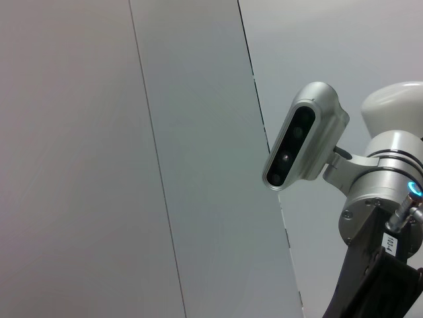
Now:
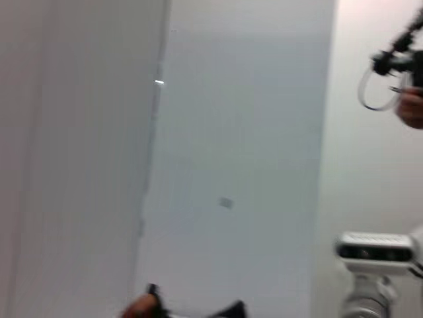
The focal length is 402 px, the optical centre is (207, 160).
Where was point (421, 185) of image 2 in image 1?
out of view
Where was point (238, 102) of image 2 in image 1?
[346, 81]
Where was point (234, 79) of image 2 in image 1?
[335, 59]
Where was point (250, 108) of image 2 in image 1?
[362, 82]
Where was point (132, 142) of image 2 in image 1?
[249, 156]
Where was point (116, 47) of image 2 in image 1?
[208, 71]
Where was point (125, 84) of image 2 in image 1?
[226, 103]
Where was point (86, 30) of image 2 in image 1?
[178, 65]
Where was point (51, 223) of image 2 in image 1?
[198, 254]
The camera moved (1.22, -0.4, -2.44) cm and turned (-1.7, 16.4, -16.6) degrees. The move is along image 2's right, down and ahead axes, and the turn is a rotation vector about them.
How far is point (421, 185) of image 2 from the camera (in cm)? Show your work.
Match in image 1: out of view, so can't triangulate
Depth by eye ≈ 129.8 cm
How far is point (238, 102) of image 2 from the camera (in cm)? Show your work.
Match in image 1: (346, 81)
Lens distortion: small
Without the rotation = (346, 81) rotated by (1.7, -16.4, 16.6) degrees = (245, 98)
Shift in x = 245 - 238 = 7 px, too small to triangulate
Depth by eye ≈ 93.2 cm
